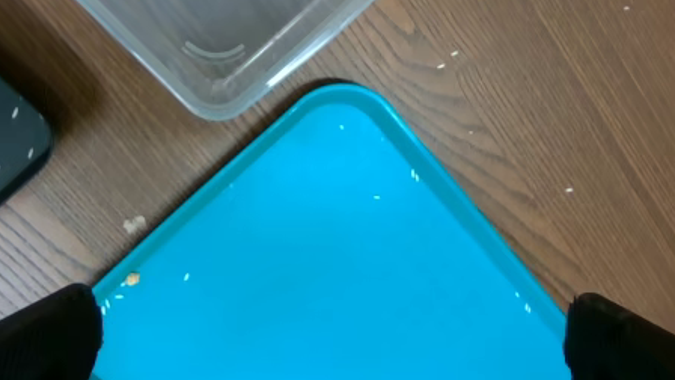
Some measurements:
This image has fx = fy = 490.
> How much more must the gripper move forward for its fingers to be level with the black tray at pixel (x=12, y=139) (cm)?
19.7
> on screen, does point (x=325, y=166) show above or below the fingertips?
above
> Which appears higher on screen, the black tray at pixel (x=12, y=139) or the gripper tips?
the black tray at pixel (x=12, y=139)
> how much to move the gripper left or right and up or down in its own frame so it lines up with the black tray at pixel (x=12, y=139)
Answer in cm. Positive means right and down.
-19.8, 5.9
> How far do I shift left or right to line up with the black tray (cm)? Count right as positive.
-19.8
